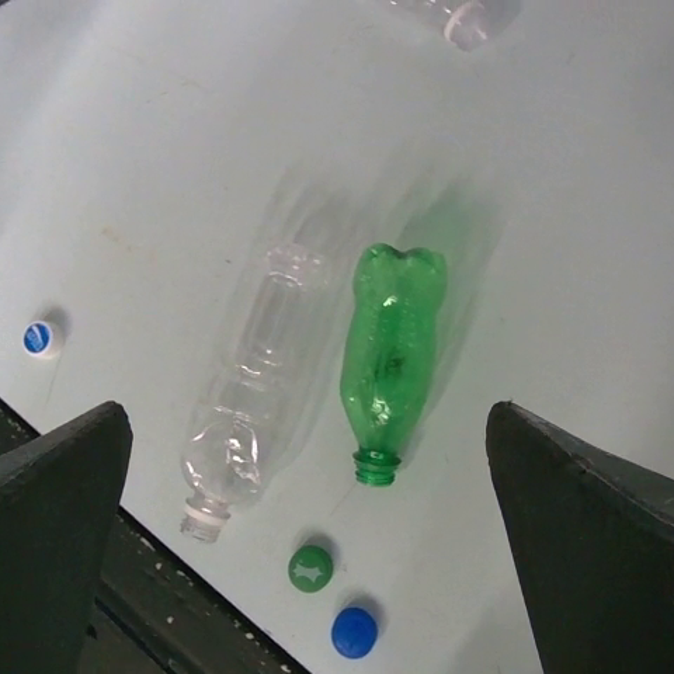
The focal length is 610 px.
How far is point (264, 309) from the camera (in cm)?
46.0
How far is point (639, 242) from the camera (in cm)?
40.6
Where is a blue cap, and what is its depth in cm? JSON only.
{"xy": [354, 625], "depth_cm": 40.1}
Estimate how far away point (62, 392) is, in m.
0.49
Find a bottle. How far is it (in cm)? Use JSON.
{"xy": [400, 280], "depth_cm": 38.2}
